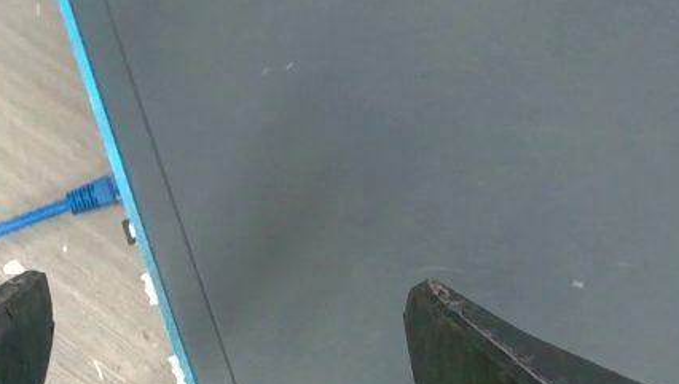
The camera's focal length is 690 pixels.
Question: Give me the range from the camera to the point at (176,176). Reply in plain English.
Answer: About 29.0 centimetres.

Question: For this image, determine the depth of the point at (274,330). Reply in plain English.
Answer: 28.9 centimetres from the camera.

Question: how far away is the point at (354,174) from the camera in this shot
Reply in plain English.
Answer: It's 29.7 centimetres away.

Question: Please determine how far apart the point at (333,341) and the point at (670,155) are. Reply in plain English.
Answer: 16.1 centimetres or so.

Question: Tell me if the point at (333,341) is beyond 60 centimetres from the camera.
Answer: Nope.

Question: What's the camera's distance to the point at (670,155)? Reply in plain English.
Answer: About 30.9 centimetres from the camera.

